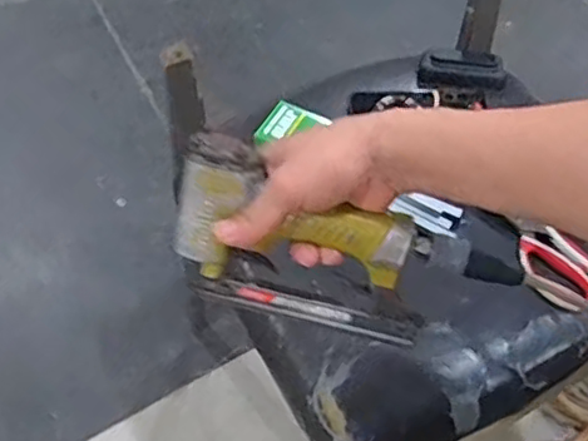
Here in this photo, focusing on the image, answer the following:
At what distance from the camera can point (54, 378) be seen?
47.00 inches

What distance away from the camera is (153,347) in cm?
121.6

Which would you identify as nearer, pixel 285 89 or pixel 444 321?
pixel 444 321

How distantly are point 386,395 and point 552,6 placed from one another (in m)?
1.430

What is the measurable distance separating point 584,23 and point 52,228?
132.5 cm

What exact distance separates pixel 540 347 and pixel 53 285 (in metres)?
0.911

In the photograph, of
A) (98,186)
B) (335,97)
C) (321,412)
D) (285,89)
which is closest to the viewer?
(321,412)

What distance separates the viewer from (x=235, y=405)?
1129 mm

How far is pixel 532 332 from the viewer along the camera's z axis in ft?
2.258

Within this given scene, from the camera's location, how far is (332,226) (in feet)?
1.710

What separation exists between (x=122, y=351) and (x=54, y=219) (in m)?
0.346

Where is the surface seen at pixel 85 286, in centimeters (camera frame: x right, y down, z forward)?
(-36.9, 11.7, 129.2)

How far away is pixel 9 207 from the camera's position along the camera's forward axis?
4.776 feet

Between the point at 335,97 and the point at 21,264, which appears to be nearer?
the point at 335,97

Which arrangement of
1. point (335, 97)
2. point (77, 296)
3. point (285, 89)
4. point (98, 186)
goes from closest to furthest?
1. point (335, 97)
2. point (77, 296)
3. point (98, 186)
4. point (285, 89)

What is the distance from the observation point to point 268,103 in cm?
162.0

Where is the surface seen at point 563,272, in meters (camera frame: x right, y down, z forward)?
(0.271, 0.053, 0.729)

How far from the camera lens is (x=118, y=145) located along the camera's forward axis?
1507 mm

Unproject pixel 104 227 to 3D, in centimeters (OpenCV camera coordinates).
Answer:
(-35.6, 1.4, 137.6)

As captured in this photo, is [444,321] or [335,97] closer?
[444,321]

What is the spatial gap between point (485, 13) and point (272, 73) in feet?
2.658

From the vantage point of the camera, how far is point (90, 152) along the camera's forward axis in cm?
151.2

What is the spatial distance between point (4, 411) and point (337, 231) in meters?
0.860
